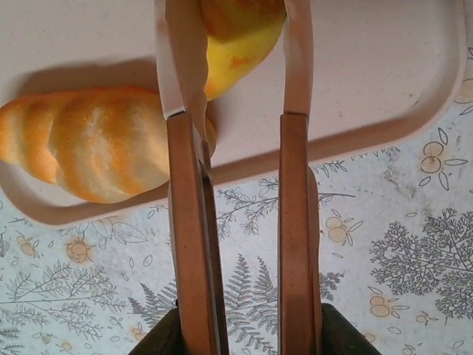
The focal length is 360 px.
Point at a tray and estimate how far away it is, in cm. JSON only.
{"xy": [390, 40], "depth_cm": 15.6}
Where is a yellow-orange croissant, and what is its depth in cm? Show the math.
Pixel: (92, 141)
Edge pixels: (75, 91), (81, 197)
Apparent size = √((81 − 75)² + (197 − 91)²) = 106 px
Actual size ≈ 5.4 cm
Distance = focal length × actual size / apparent size = 360 × 5.4 / 106 = 18.3 cm
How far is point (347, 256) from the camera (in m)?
0.209
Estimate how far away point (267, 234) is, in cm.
21.5
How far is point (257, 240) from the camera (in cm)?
21.8
